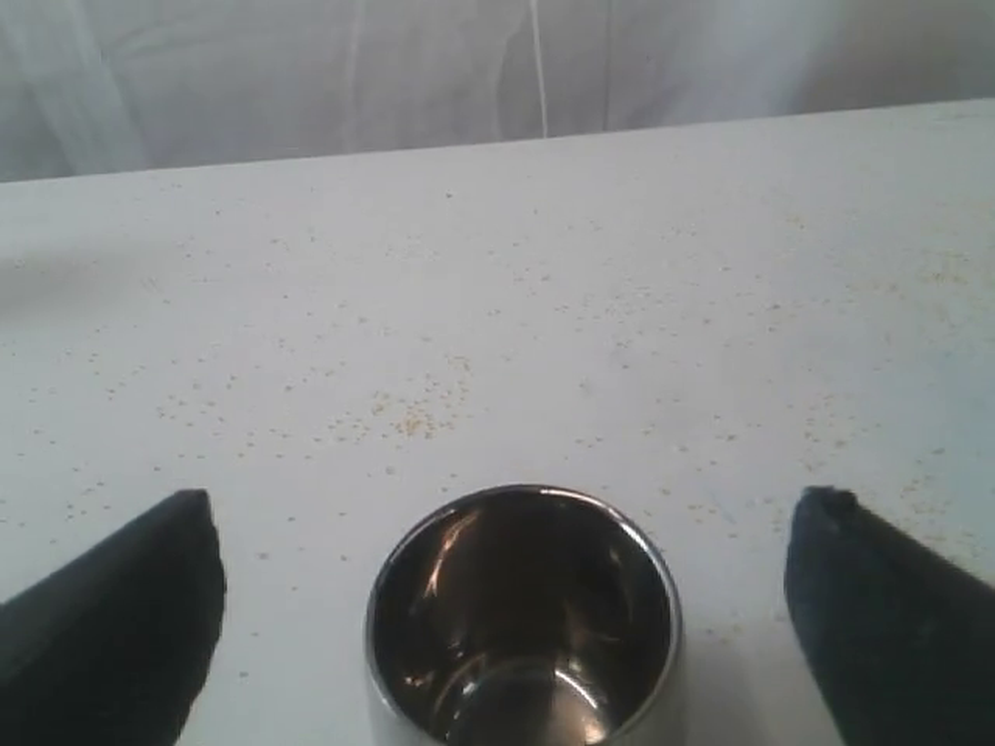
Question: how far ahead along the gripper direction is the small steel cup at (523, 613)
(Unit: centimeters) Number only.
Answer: 6

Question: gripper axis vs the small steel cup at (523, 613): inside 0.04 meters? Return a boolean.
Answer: False

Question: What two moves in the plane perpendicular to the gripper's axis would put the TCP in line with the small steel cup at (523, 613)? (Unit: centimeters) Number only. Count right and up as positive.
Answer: [1, -7]

